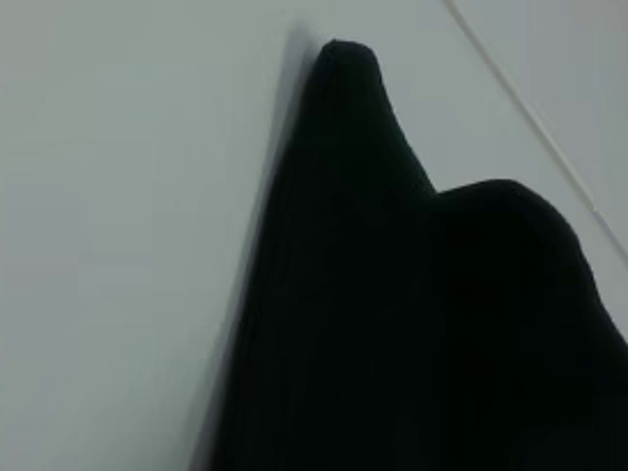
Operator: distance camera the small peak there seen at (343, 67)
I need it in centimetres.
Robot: 31.4 cm
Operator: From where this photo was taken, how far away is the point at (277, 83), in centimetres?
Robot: 29.6 cm
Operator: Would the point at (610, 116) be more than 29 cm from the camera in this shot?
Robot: yes
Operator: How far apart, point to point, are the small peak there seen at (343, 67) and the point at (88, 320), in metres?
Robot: 0.118 m
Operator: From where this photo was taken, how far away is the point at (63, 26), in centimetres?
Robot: 23.8 cm
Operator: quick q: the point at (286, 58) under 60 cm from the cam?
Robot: yes
